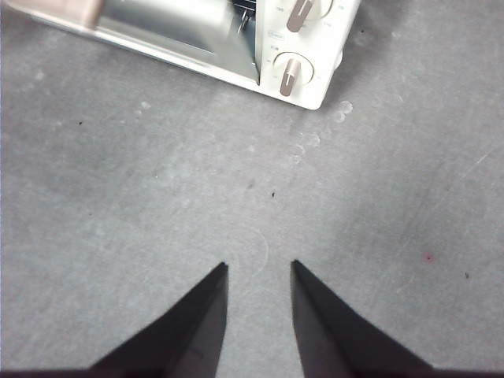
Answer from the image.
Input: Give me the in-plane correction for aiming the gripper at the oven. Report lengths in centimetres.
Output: The offset is 1.6 centimeters right and 7.3 centimeters up.
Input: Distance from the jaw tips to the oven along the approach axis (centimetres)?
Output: Still 21.7 centimeters.
